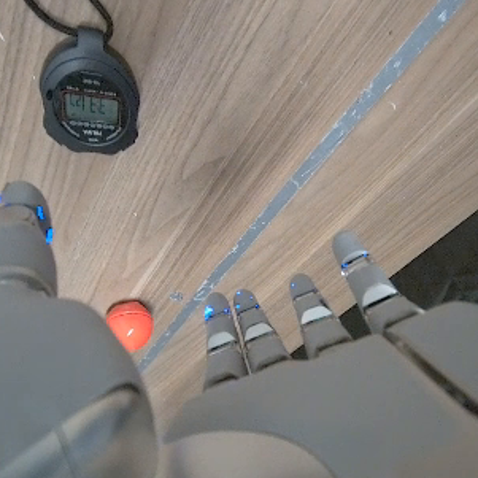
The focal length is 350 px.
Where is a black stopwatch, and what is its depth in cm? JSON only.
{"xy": [86, 81], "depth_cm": 21.4}
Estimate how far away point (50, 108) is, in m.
0.22
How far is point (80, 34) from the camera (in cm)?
20.2
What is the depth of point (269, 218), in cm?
36.5
